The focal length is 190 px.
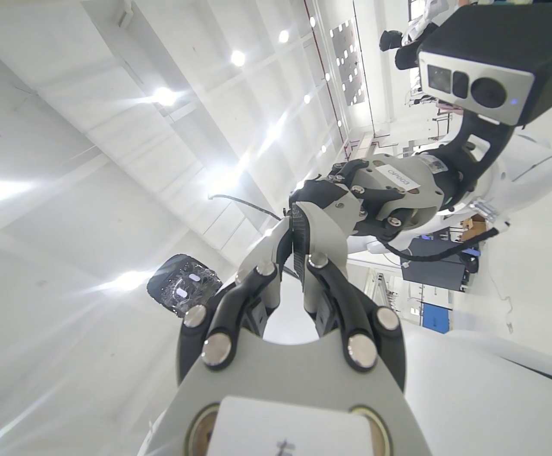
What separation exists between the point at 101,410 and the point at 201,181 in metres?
4.982

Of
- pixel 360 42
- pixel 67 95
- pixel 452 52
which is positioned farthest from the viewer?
pixel 360 42

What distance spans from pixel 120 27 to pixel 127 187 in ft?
10.243

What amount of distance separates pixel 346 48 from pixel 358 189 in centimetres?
834.1

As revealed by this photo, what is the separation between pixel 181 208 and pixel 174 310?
4832mm

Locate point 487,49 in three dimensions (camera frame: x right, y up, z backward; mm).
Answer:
(95, 80, -94)

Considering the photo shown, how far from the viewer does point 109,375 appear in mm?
3819

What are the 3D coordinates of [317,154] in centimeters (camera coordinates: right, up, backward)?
(90.5, 215.8, -710.9)

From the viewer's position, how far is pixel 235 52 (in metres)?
4.782

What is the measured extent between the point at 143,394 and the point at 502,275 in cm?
693.3

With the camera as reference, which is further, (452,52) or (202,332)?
(452,52)

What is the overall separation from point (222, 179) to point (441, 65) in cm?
568.6

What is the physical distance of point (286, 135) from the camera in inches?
242.91

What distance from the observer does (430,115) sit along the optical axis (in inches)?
234.96

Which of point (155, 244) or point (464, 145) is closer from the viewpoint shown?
point (464, 145)

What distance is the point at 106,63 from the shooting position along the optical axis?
356.4 cm

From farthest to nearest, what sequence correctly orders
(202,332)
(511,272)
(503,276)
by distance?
(503,276) → (511,272) → (202,332)

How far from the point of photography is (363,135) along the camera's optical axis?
7.971 metres

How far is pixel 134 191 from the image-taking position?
4.188 meters

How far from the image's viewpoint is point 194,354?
6.1 cm

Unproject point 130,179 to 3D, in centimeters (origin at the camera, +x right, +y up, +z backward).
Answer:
(-348.9, 71.8, -412.9)

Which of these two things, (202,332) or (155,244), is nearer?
(202,332)

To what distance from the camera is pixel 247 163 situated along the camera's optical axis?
5.477 metres
